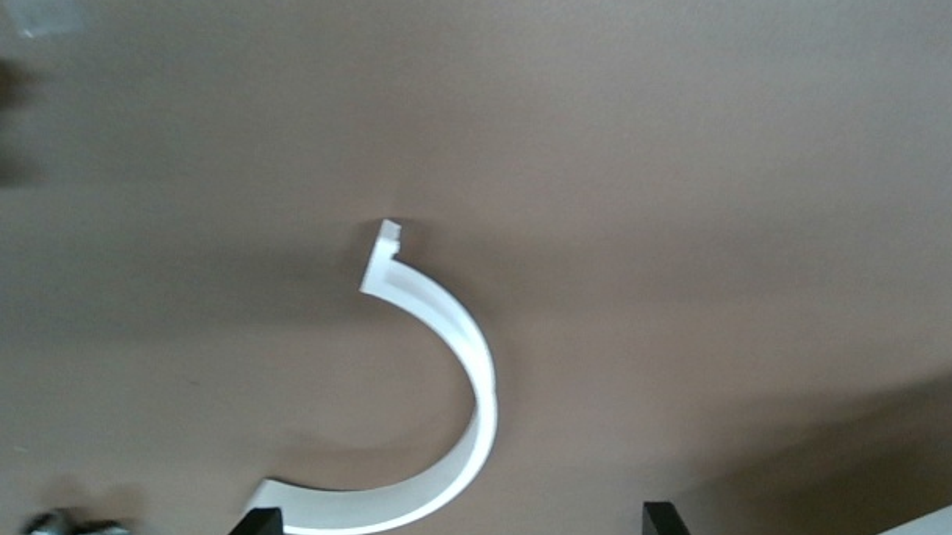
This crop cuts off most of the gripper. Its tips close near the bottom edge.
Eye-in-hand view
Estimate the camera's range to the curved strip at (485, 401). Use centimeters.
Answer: Around 28.5 centimeters
